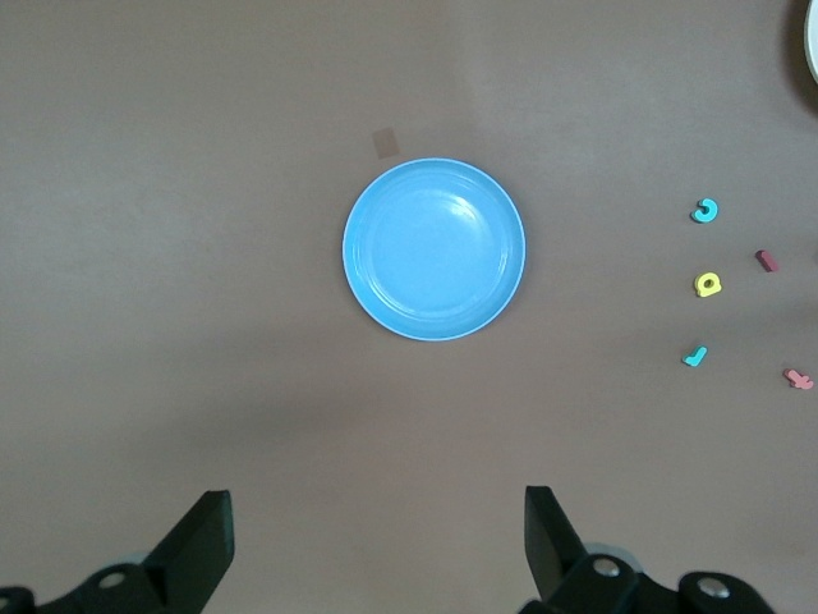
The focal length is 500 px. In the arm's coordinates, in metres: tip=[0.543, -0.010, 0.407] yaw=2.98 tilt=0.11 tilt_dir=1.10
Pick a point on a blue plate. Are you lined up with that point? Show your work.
Blue plate: at (432, 236)
Going straight down, the gripper lands at: (415, 300)
Offset right in the picture ≈ 0.020 m
Offset up in the picture ≈ 0.071 m
Picture right, in the arm's axes = (cos(yaw), sin(yaw)) = (cos(2.98), sin(2.98)) = (-0.987, 0.161)
Picture up, in the arm's axes = (-sin(yaw), cos(yaw)) = (-0.161, -0.987)
Move = offset right × picture right + offset up × picture up = 0.020 × (-0.987, 0.161) + 0.071 × (-0.161, -0.987) = (-0.031, -0.067) m
Goal = tip + move = (0.543, -0.010) + (-0.031, -0.067) = (0.512, -0.077) m
Length of the move = √((-0.031)² + (-0.067)²) = 0.074 m
Lined up (within 0.02 m)? 0.074 ≥ 0.02, so no
